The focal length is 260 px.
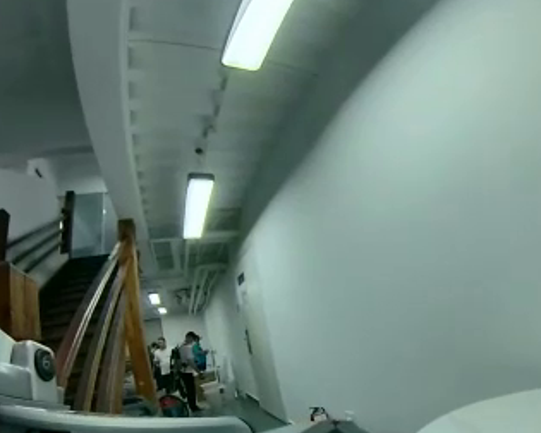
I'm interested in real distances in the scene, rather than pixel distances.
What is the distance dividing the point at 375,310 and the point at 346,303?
238 mm

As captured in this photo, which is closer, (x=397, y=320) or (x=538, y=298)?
(x=538, y=298)

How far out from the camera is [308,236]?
1746mm

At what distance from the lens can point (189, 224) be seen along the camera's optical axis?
281.3 centimetres

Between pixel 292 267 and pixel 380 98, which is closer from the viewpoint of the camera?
pixel 380 98

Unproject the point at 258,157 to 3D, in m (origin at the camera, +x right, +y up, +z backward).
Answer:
(-0.115, 0.541, -2.515)

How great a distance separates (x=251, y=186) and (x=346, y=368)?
212.3 cm

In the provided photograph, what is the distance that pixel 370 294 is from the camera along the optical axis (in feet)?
3.756

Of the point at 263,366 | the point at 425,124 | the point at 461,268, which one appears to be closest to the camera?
the point at 461,268

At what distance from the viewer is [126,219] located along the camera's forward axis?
264.1 centimetres

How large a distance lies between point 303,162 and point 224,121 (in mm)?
697

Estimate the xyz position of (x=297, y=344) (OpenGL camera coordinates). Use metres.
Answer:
(0.186, -1.008, -1.900)

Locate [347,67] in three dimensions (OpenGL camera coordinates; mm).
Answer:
(381, 854, -1415)

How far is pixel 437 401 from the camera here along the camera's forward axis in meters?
0.691

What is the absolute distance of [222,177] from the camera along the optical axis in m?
2.738

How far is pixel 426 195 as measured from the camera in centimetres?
87.6

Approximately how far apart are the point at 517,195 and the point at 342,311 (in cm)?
106.6

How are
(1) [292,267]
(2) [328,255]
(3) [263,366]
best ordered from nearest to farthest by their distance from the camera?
(2) [328,255]
(1) [292,267]
(3) [263,366]

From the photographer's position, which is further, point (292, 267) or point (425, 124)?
point (292, 267)

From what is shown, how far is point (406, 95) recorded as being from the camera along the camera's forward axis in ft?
3.291

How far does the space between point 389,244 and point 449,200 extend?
0.350 meters

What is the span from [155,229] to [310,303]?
252.0 centimetres

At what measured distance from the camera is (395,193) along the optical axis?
3.394 feet
